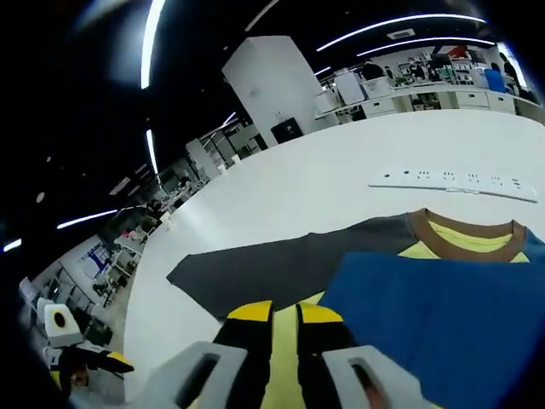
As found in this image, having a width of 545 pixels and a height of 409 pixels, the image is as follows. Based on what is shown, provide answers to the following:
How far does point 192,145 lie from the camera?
4717mm

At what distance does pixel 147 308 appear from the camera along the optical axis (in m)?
0.276

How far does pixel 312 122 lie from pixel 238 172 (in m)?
1.869

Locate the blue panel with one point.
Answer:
(426,315)

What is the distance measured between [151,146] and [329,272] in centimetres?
525.8

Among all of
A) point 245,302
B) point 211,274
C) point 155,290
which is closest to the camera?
point 245,302

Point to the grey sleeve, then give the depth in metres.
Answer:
(272, 269), 0.211 metres

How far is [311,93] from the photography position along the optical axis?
235.9 centimetres

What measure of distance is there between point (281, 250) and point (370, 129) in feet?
1.738

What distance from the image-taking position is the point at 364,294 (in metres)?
0.123

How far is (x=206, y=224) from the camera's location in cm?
51.3

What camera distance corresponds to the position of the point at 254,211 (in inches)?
15.62

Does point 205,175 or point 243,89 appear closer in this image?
point 243,89

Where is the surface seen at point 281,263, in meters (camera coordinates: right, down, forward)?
(-0.001, 0.057, 0.213)

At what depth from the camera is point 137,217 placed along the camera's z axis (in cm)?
415.3

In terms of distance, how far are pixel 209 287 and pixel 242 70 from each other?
3219 mm

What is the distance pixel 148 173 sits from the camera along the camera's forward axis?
4498 millimetres

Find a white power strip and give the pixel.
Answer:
(456, 181)

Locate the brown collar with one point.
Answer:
(469, 247)

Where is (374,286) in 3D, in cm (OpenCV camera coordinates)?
(7.5, 5.7, 12.4)

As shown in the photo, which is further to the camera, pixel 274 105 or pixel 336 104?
pixel 274 105
